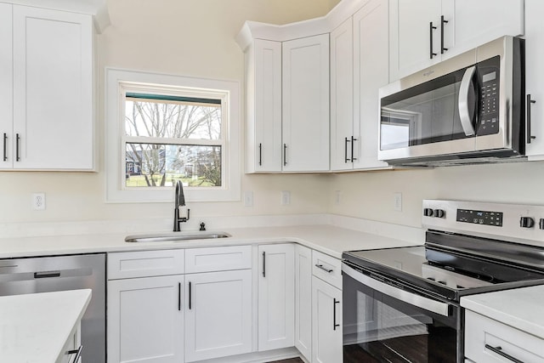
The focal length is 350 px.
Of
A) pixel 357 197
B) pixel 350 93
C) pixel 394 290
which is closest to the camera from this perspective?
pixel 394 290

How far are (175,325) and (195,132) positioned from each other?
1.53 metres

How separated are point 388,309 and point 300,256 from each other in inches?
37.8

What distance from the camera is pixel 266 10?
10.3 feet

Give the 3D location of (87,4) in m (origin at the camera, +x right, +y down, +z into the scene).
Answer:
(-1.19, -1.15, 2.29)

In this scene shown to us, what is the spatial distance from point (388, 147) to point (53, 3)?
2246 millimetres

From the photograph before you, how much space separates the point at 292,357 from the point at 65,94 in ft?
7.83

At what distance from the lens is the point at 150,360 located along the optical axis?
2203 mm

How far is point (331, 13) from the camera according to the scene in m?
2.54

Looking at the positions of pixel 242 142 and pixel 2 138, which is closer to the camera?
pixel 2 138

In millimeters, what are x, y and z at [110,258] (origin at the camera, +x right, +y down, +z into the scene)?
(-967, 465, 2113)

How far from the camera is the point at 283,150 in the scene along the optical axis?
108 inches

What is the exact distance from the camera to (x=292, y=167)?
8.95 ft

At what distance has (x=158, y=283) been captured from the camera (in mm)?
2209

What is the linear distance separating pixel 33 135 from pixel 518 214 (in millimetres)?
2676

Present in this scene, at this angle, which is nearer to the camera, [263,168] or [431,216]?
[431,216]

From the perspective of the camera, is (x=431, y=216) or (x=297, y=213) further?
(x=297, y=213)

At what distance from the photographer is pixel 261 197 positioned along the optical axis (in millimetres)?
3062

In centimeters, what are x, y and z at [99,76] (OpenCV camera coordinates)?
(-129, -78, 263)

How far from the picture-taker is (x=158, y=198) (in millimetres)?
2779

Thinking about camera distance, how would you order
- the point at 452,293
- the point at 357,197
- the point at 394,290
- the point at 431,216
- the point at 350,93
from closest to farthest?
the point at 452,293, the point at 394,290, the point at 431,216, the point at 350,93, the point at 357,197

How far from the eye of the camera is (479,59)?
134cm

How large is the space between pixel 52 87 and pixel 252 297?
1891 millimetres
